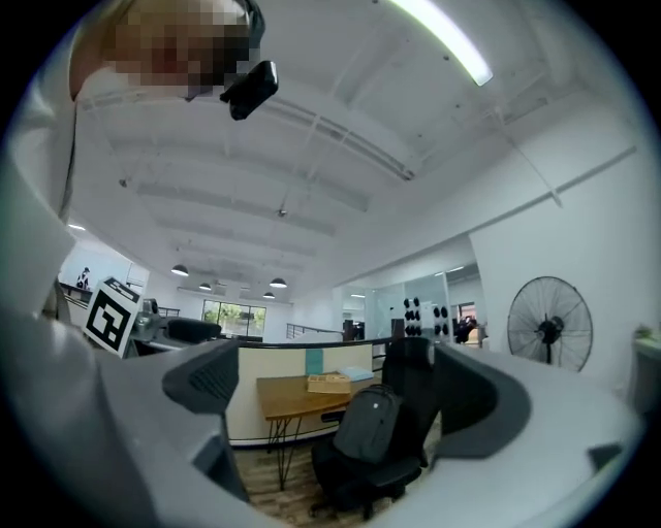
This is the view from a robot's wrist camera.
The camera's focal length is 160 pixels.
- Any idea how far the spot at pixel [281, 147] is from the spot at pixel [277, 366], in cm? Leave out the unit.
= 288.1
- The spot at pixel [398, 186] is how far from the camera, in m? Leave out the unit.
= 2.428
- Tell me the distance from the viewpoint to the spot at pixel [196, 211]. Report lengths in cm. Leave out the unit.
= 330.6
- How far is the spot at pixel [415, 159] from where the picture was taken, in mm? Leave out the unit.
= 1874
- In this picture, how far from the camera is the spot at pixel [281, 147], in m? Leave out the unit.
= 2.021
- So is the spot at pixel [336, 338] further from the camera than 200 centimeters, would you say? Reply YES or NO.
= YES
